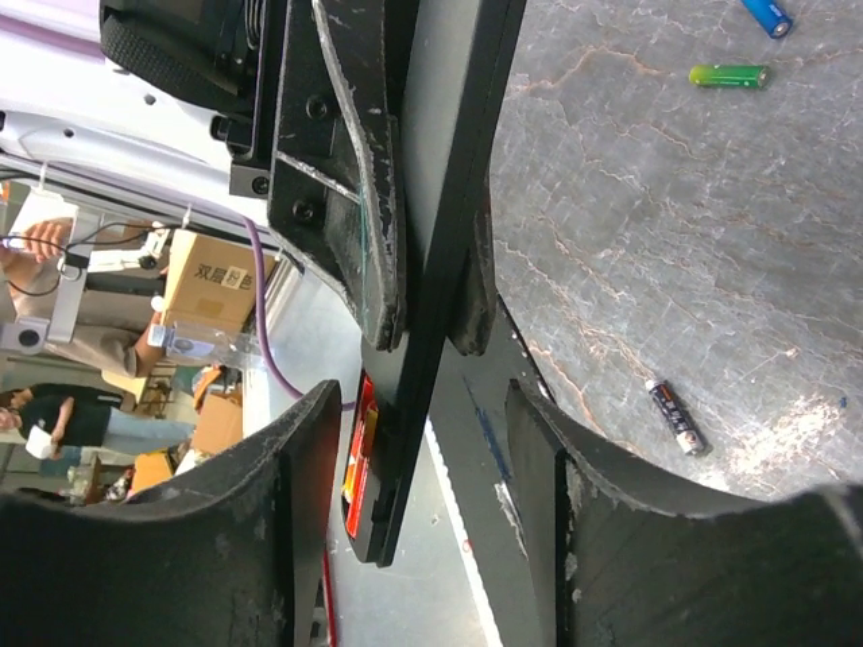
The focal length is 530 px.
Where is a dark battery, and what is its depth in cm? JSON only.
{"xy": [691, 441], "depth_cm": 25.6}
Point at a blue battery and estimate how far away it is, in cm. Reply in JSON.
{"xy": [777, 23], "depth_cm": 26.5}
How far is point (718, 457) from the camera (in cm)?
25.1
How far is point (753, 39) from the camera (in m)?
0.282
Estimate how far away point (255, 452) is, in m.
0.094
